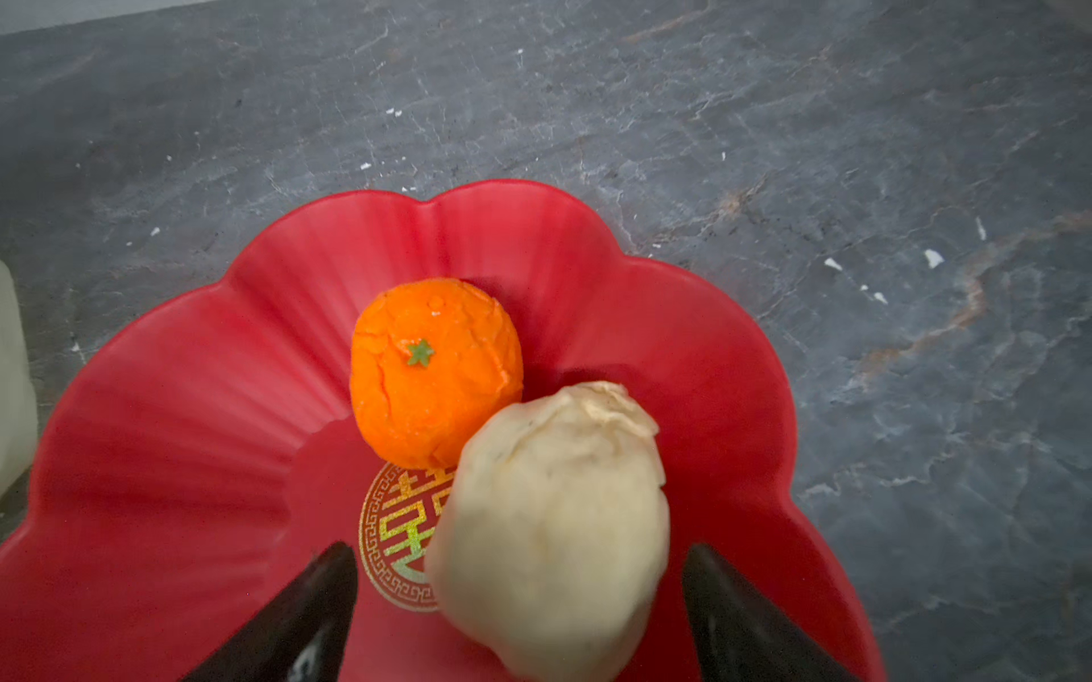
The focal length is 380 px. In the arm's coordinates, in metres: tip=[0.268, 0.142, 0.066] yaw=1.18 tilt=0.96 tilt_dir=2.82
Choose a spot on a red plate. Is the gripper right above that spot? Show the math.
Red plate: pixel (177, 414)
Going straight down, the gripper lands at: (518, 558)
Offset right in the picture ≈ -0.139 m
Offset up in the picture ≈ 0.049 m
Picture right, in the arm's axes = (cos(yaw), sin(yaw)) = (cos(1.18), sin(1.18)) = (0.381, 0.925)
Picture up, in the arm's axes = (-sin(yaw), cos(yaw)) = (-0.925, 0.381)
Move = offset right * picture right + offset up * picture up = -0.139 * (0.381, 0.925) + 0.049 * (-0.925, 0.381) = (-0.098, -0.110) m
New position = tip + move = (0.268, 0.142) + (-0.098, -0.110) = (0.170, 0.032) m
Distance to move = sqrt((-0.098)^2 + (-0.110)^2) = 0.147 m
Lined up (within 0.02 m)? 0.147 >= 0.02, so no
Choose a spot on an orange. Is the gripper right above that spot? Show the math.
Orange: pixel (434, 373)
Going straight down, the gripper lands at: (518, 558)
Offset right in the picture ≈ -0.029 m
Offset up in the picture ≈ 0.051 m
Picture right, in the arm's axes = (cos(yaw), sin(yaw)) = (cos(1.18), sin(1.18)) = (0.381, 0.925)
Picture up, in the arm's axes = (-sin(yaw), cos(yaw)) = (-0.925, 0.381)
Move = offset right * picture right + offset up * picture up = -0.029 * (0.381, 0.925) + 0.051 * (-0.925, 0.381) = (-0.058, -0.007) m
New position = tip + move = (0.268, 0.142) + (-0.058, -0.007) = (0.210, 0.135) m
Distance to move = sqrt((-0.058)^2 + (-0.007)^2) = 0.058 m
Lined up (within 0.02 m)? 0.058 >= 0.02, so no
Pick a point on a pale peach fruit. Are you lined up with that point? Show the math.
Pale peach fruit: pixel (549, 519)
Going straight down, the gripper lands at: (518, 558)
Offset right in the picture ≈ 0.009 m
Offset up in the picture ≈ 0.008 m
Picture right, in the arm's axes = (cos(yaw), sin(yaw)) = (cos(1.18), sin(1.18)) = (0.381, 0.925)
Picture up, in the arm's axes = (-sin(yaw), cos(yaw)) = (-0.925, 0.381)
Move = offset right * picture right + offset up * picture up = 0.009 * (0.381, 0.925) + 0.008 * (-0.925, 0.381) = (-0.004, 0.011) m
New position = tip + move = (0.268, 0.142) + (-0.004, 0.011) = (0.264, 0.153) m
Distance to move = sqrt((-0.004)^2 + 0.011^2) = 0.012 m
Lined up (within 0.02 m)? 0.012 < 0.02, so yes
